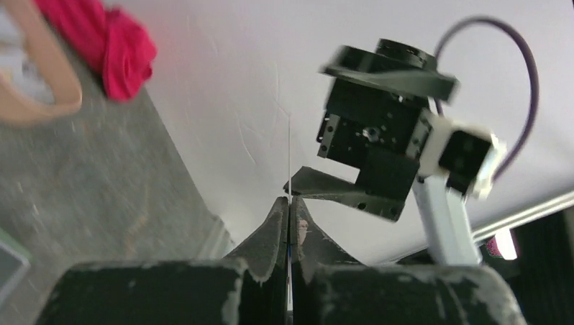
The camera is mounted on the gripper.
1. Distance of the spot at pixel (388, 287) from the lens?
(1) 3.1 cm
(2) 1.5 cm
(1) 3.1 cm
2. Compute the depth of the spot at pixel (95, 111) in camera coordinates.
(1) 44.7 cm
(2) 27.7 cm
(1) 44.7 cm
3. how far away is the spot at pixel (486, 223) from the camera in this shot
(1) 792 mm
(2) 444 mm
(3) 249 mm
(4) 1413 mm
(1) 792 mm
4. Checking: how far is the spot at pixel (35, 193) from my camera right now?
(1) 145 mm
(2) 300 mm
(2) 300 mm
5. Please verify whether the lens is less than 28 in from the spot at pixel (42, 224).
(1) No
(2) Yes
(2) Yes
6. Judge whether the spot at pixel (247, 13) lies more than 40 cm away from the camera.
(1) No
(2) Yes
(2) Yes
